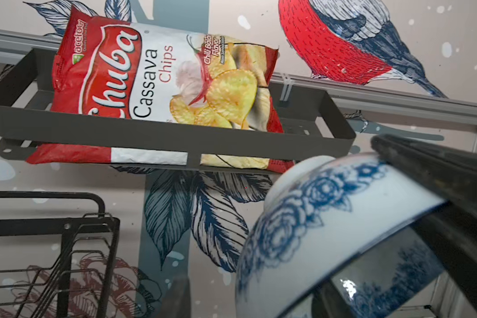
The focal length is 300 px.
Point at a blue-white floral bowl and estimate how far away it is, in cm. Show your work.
Location: (338, 207)
Endpoints: (235, 302), (427, 190)
Size in the image = √((427 − 235)² + (302 − 190)²) = 222 px
Physical size ≈ 7.6 cm
Distance from the camera = focal length × physical size / size in the image = 300 × 7.6 / 222 = 10.3 cm
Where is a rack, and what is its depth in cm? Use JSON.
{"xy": [26, 127], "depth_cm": 28.7}
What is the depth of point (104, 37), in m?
0.35
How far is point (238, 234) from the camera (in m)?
0.56
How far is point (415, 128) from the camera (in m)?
0.59
